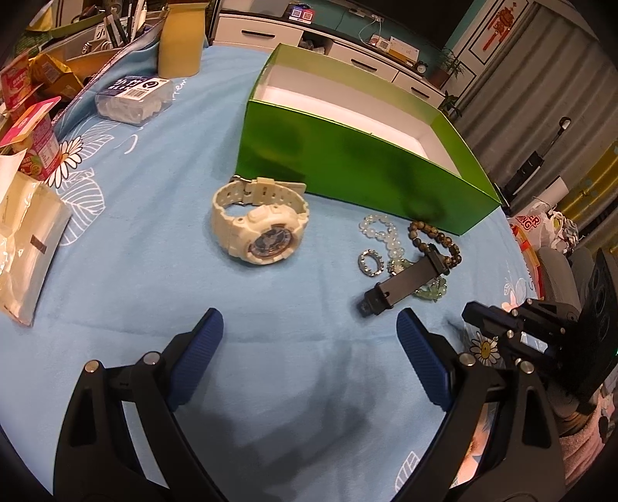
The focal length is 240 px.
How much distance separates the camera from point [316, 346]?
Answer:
Around 14.1 centimetres.
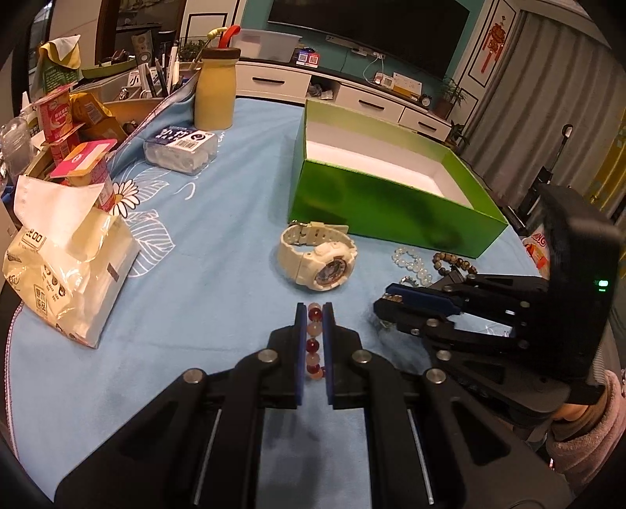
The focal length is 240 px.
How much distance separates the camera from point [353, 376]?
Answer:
Around 7.3 centimetres.
